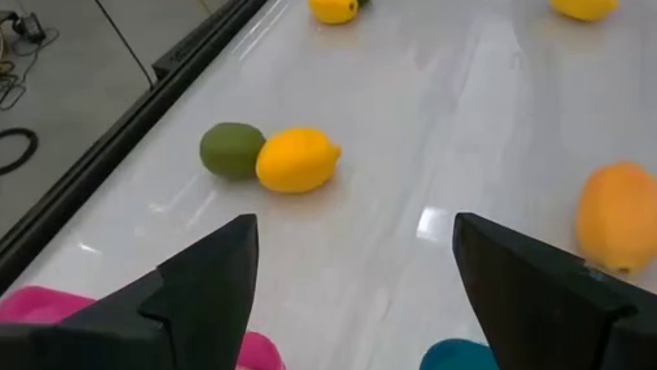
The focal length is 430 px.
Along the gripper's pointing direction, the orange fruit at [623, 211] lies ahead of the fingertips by 13.7 centimeters.
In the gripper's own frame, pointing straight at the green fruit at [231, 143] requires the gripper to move down.
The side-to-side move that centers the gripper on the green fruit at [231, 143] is 8.3 centimeters left.
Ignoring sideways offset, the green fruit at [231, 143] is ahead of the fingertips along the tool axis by 24.9 centimeters.
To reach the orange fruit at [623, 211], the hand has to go right.
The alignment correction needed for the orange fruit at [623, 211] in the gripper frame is 17.9 centimeters right and 5.9 centimeters down.
